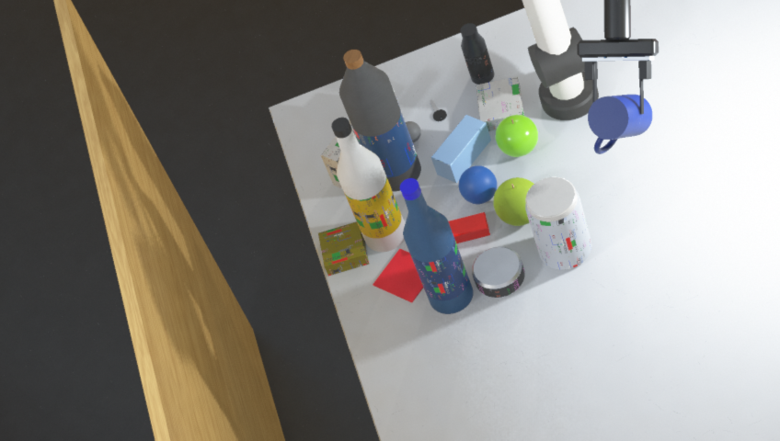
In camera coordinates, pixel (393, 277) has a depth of 9.8 feet.
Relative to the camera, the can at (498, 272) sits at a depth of 9.5 feet.
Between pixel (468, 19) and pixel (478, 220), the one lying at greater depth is pixel (468, 19).
